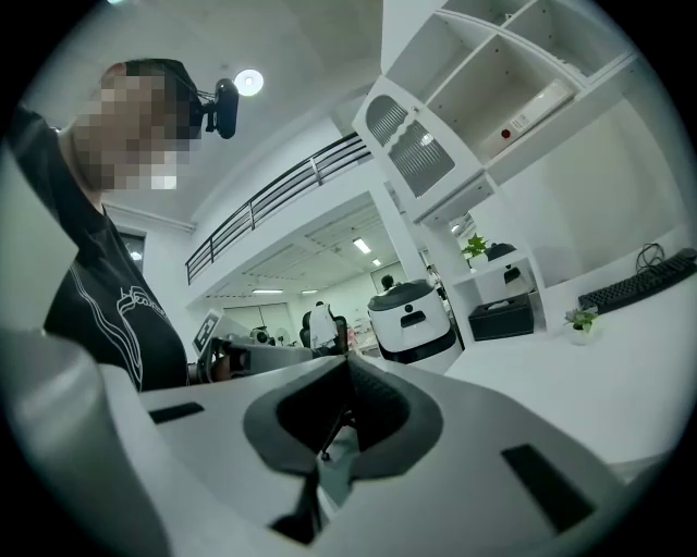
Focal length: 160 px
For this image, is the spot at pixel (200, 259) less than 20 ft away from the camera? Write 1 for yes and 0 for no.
1

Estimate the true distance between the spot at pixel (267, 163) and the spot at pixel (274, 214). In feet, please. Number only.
5.1

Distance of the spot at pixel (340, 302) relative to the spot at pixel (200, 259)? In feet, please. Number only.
12.9

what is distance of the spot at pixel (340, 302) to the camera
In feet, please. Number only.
15.8

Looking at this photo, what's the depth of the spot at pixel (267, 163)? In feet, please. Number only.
9.3

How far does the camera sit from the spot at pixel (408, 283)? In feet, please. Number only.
3.5

